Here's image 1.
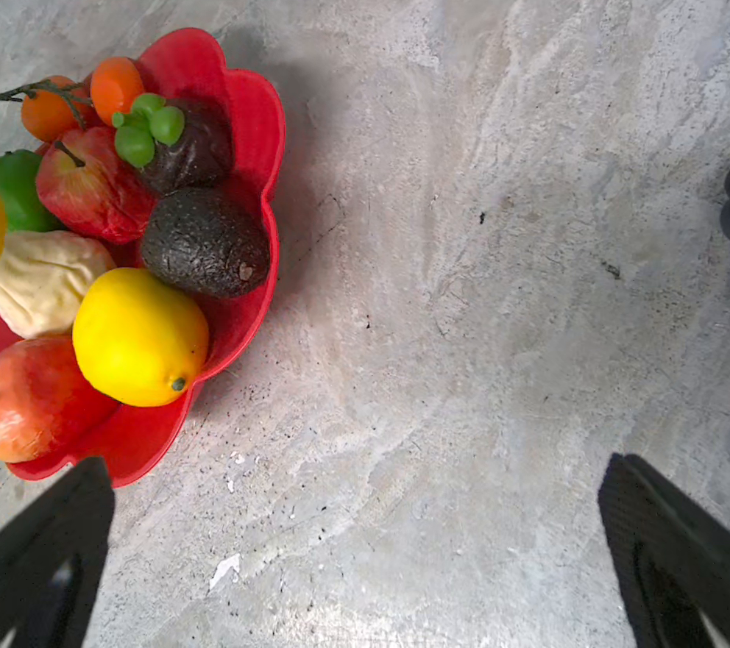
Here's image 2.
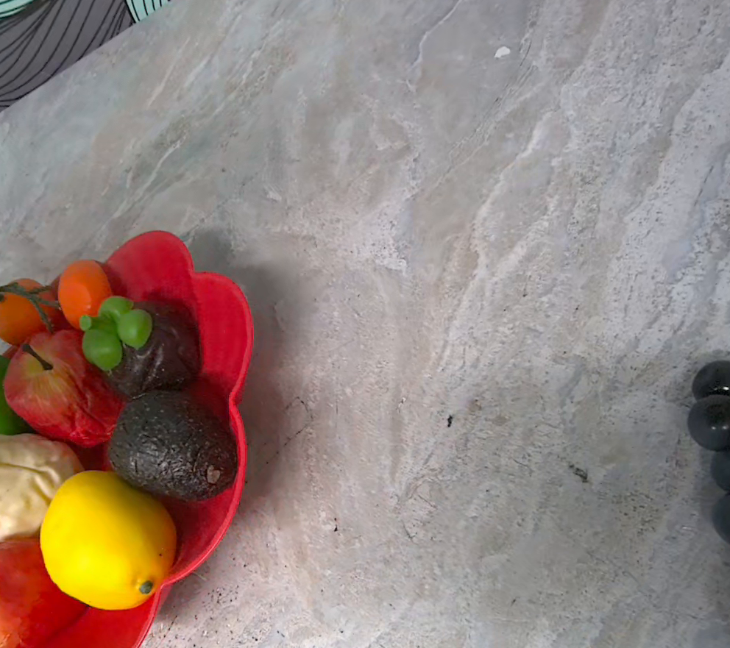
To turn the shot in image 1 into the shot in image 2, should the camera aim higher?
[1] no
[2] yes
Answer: [2] yes
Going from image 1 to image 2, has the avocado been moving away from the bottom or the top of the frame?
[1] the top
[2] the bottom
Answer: [1] the top
